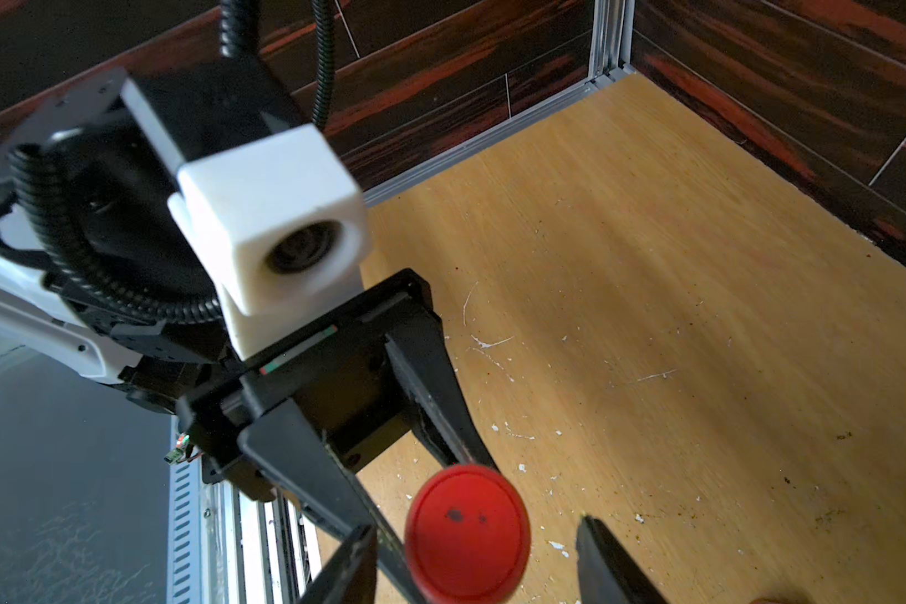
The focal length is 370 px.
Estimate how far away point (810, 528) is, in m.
0.320
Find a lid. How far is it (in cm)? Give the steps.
Pixel: (466, 523)
Edge pixels: (405, 541), (530, 541)
Size in pixels = 530 - 405 = 125 px
Real size ~ 3.2 cm
Distance = focal length * real size / size in pixels = 370 * 3.2 / 125 = 9.5 cm
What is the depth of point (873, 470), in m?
0.328
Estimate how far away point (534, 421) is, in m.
0.412
